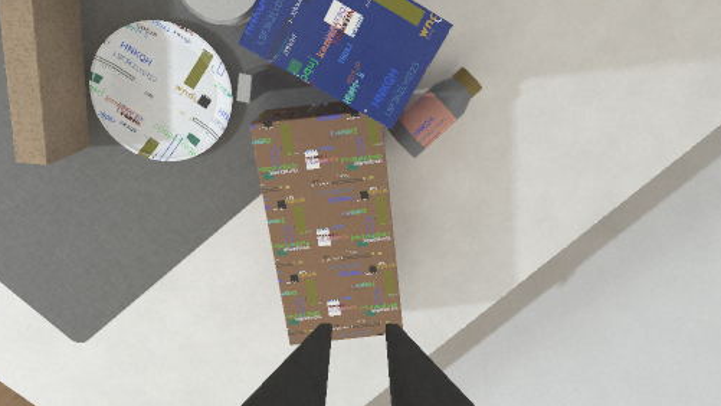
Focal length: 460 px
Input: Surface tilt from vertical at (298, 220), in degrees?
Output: 90°
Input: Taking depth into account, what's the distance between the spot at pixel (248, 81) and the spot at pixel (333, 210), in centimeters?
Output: 14 cm
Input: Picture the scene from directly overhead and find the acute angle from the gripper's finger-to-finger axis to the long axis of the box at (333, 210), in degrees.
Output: 83°
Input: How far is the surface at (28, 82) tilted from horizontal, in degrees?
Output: 0°
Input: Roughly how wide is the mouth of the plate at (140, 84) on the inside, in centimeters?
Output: 14 cm
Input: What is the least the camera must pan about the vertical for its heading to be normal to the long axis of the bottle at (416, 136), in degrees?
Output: 44°
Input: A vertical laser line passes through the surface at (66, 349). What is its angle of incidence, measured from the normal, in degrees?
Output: 0°
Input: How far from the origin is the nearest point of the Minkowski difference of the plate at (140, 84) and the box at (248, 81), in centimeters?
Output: 2 cm
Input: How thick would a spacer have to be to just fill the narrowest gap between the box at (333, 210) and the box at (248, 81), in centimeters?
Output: 2 cm
